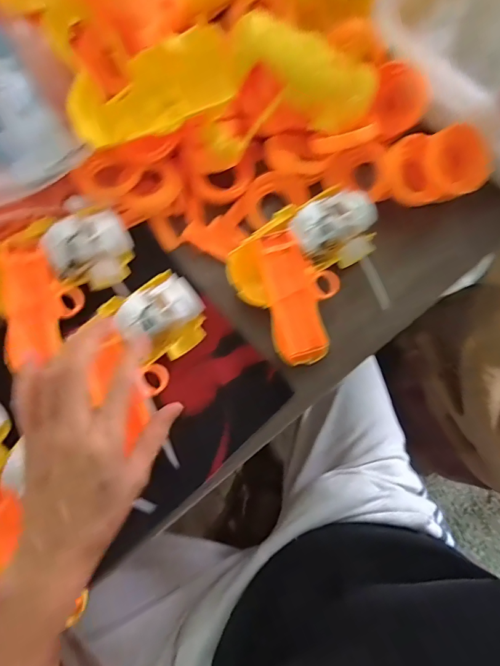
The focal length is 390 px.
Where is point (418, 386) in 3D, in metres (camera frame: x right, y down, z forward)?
(0.262, 0.084, 0.613)

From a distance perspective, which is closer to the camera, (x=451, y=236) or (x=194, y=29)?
(x=194, y=29)

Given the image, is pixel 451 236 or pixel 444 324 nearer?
pixel 451 236

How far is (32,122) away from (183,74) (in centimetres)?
13.5

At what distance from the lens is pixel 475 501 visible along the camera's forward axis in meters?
0.98

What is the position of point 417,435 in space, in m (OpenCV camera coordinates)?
(0.268, 0.164, 0.629)

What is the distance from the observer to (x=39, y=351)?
346 millimetres

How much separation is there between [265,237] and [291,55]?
0.15 m

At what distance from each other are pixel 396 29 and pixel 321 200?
0.15m

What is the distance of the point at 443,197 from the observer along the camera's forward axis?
14.09 inches

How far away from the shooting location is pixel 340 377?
36.4cm

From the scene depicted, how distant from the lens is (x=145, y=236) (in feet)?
1.29

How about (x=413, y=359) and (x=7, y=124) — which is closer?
(x=7, y=124)

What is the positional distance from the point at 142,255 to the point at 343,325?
0.682 ft

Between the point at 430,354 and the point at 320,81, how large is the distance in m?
0.41

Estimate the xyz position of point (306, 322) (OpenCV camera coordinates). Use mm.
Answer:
(50, -10, 350)

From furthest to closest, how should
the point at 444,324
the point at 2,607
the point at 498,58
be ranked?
the point at 444,324
the point at 498,58
the point at 2,607

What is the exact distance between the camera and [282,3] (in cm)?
35.0

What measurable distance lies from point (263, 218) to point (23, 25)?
0.25 metres

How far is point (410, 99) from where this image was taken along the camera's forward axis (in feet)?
1.19

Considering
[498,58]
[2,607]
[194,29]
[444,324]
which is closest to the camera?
[2,607]

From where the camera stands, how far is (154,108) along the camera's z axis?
1.112 feet

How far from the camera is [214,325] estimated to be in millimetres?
368
